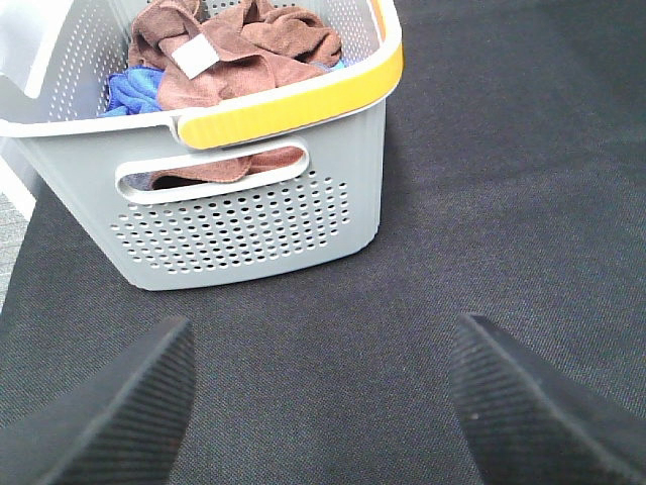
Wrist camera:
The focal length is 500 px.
1. To place the blue cloth near [133, 88] at the basket near [304, 214], would a person move it down or up in the picture?
Down
2. Toward which side of the frame must the blue cloth near [133, 88] be moved to get to the basket near [304, 214]? Say left or right.
Right
3. Can you tell me whether the towel near [249, 68] is within 0.24 m of the gripper's fingertips in a straight line? Answer yes or no.
No
4. is the small white tag left of the gripper? Answer yes or no.
Yes
5. i'm wondering: would 0.44 m forward take the fingertips past the basket near [304, 214]? Answer yes or no.
Yes
